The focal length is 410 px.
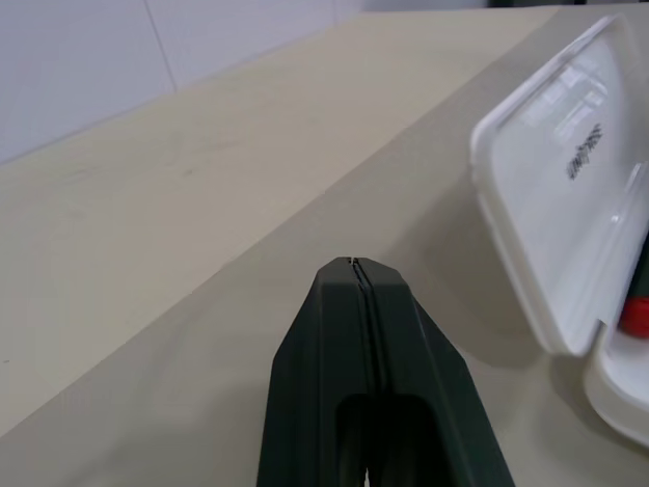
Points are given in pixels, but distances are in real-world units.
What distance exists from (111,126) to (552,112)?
0.465m

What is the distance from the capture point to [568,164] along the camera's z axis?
168 mm

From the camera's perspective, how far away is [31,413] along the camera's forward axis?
0.528 feet

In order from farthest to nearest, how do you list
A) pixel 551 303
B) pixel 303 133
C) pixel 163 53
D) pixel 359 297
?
pixel 163 53 > pixel 303 133 > pixel 551 303 > pixel 359 297

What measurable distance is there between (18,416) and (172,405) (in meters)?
0.065

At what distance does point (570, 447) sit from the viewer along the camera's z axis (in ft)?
0.415

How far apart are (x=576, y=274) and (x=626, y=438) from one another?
0.058 metres

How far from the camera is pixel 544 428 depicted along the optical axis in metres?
0.132

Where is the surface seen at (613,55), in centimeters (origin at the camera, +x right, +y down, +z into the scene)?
(15.6, -10.2, 21.8)

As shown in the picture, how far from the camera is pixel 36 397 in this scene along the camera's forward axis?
0.550 ft

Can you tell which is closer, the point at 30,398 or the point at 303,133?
the point at 30,398

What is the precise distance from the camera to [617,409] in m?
0.125

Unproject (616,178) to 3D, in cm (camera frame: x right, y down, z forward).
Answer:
(14.8, -3.3, 20.5)

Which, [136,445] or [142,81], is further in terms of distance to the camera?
[142,81]

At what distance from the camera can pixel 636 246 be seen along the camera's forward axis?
179 mm

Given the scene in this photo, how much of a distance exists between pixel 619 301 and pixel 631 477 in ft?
0.208

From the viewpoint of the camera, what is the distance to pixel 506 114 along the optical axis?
5.13 inches

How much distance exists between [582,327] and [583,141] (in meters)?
0.088

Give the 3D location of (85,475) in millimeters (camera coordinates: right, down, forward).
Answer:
(-81, 78, 136)

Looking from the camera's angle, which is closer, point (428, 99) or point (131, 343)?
point (131, 343)

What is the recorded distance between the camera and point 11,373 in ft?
0.592

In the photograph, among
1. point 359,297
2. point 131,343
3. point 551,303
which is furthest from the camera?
point 131,343

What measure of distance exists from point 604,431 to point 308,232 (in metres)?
0.171
